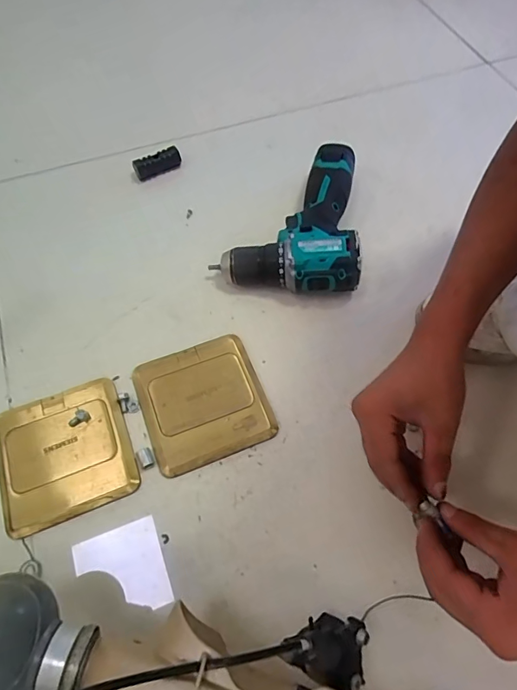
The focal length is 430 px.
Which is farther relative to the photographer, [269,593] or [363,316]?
[363,316]

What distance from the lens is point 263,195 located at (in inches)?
22.78

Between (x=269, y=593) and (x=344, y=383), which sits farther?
(x=344, y=383)

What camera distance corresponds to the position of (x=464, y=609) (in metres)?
0.28

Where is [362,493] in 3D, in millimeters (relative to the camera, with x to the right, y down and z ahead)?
(95, 135, 391)

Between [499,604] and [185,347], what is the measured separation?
336 millimetres

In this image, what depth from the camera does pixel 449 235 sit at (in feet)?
1.74

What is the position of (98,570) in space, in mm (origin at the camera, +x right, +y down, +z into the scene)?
(-134, 189, 360)

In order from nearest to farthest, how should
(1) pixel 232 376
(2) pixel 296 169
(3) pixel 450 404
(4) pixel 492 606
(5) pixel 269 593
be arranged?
(4) pixel 492 606
(3) pixel 450 404
(5) pixel 269 593
(1) pixel 232 376
(2) pixel 296 169

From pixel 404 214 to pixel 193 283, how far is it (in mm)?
288

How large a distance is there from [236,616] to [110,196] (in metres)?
0.50

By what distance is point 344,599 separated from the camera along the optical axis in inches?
13.92

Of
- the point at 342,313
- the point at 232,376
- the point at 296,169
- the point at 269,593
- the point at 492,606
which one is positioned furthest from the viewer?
the point at 296,169

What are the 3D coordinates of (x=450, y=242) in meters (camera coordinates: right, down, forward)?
(0.232, -0.124, 0.520)

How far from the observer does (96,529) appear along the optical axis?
14.71 inches

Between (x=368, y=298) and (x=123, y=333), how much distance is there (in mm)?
276

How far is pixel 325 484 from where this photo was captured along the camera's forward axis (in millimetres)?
395

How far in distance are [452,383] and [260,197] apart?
372mm

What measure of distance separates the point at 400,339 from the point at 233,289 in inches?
7.54

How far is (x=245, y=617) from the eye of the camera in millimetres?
345

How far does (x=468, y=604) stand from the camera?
27.4 centimetres

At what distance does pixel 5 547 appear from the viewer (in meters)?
0.36

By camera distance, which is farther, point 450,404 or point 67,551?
point 67,551
